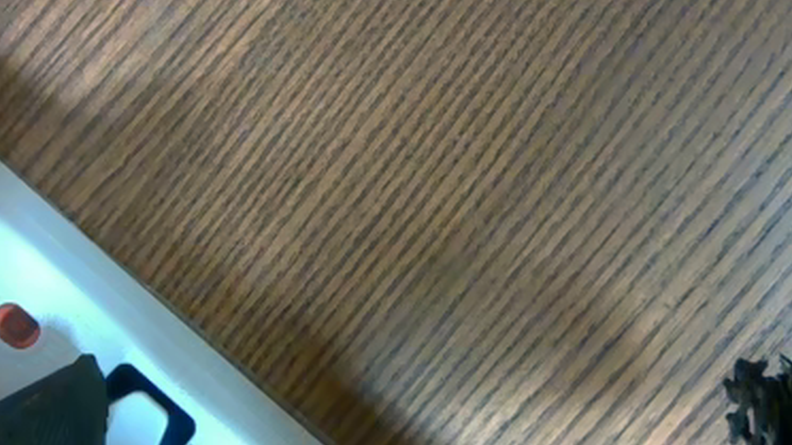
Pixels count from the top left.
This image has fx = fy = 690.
1. For the fingertips to meet the small red light near (13, 324), what sideways, vertical and forward/back shift is required?
1) left by 6.3 cm, up by 0.5 cm, forward by 1.0 cm
2) right by 6.3 cm, up by 0.5 cm, forward by 1.0 cm
1
